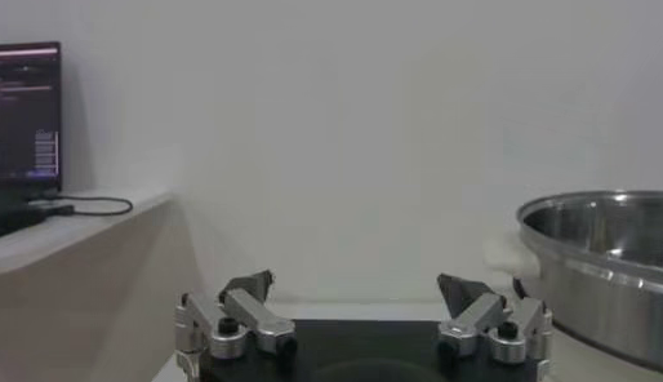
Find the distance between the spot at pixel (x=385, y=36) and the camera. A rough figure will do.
67 centimeters
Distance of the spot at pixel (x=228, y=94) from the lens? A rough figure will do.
72 centimeters
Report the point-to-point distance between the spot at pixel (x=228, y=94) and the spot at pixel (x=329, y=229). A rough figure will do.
29 centimeters
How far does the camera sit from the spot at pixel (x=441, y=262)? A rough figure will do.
72 centimeters
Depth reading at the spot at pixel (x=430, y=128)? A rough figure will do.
69 centimeters
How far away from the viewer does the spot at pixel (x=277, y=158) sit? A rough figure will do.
73 centimeters
